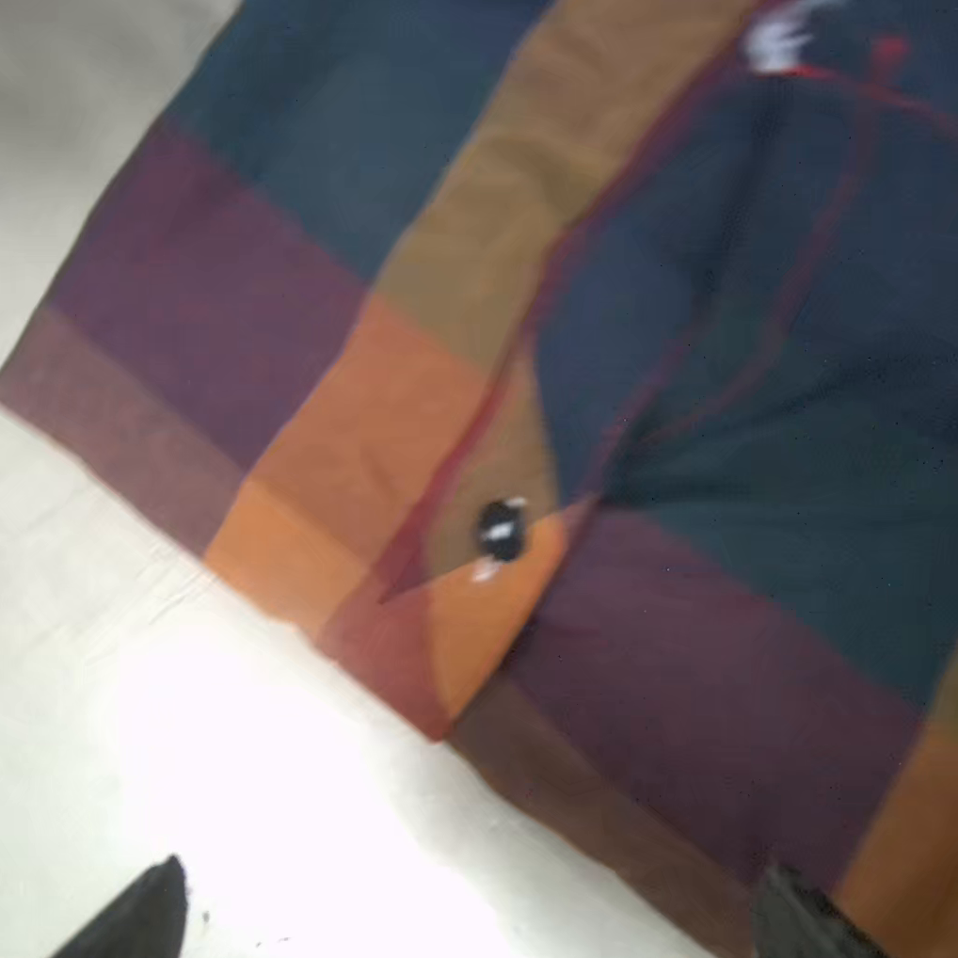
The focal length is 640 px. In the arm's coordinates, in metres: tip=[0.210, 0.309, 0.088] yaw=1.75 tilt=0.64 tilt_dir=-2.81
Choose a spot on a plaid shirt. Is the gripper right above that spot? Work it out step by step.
Plaid shirt: at (798, 384)
Spot straight below the gripper: (494, 804)
Gap right in the image: about 0.077 m
Gap up in the image: about 0.097 m
Image right, in the arm's axes = (cos(yaw), sin(yaw)) = (cos(1.75), sin(1.75)) = (-0.178, 0.984)
Image up, in the arm's axes = (-sin(yaw), cos(yaw)) = (-0.984, -0.178)
Move = gap right * image right + gap up * image up = 0.077 * (-0.178, 0.984) + 0.097 * (-0.984, -0.178) = (-0.109, 0.059) m
New position = tip + move = (0.210, 0.309) + (-0.109, 0.059) = (0.101, 0.368) m
Length of the move = sqrt((-0.109)^2 + 0.059^2) = 0.124 m
Lined up (within 0.02 m)? 0.124 >= 0.02, so no
